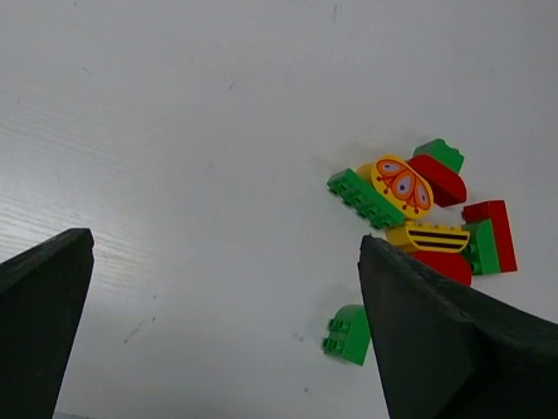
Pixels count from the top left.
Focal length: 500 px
Suppose the red brick located at (502, 225) is rotated so it points at the lone brick located at (348, 334). Does it then point left or right in the camera's view?
left
If a printer prints this photo starting from its top edge, which of the green brick located at (361, 195) or the lone brick located at (348, 334) gets printed first?
the green brick
If a spotlight sweeping sideways lit the red brick located at (502, 225) first and then the green brick located at (361, 195), which way was it moving, left or right?
left
